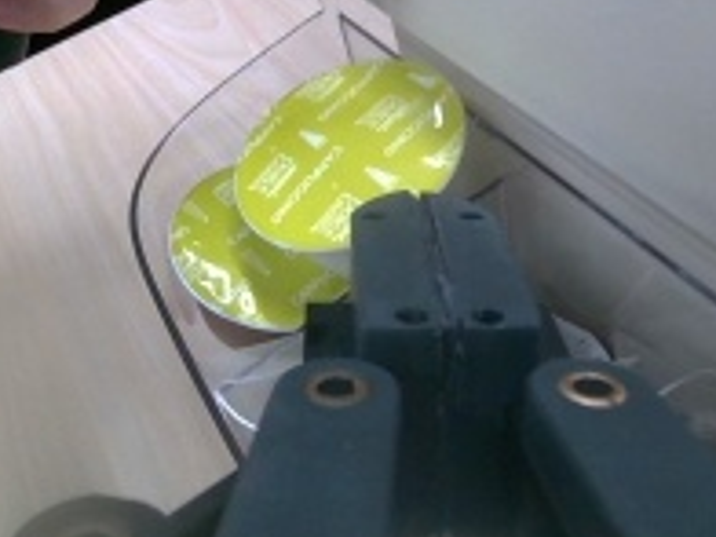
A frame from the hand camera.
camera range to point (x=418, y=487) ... 85 mm
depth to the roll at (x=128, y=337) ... no roll in this image
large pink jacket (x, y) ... not visible
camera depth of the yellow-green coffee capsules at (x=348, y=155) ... 169 mm
